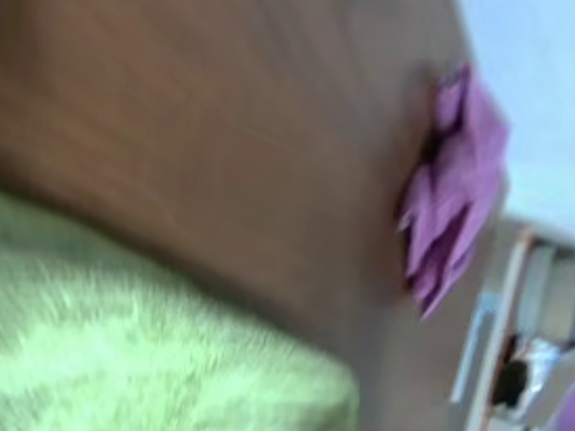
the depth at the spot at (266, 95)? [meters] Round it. roughly 0.28 meters
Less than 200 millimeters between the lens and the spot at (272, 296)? no
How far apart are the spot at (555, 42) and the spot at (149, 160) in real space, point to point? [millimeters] roughly 489 millimeters
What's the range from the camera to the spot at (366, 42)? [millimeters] roughly 371 millimeters
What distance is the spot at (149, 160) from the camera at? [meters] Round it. roughly 0.22 meters
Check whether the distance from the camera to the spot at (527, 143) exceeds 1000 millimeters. no
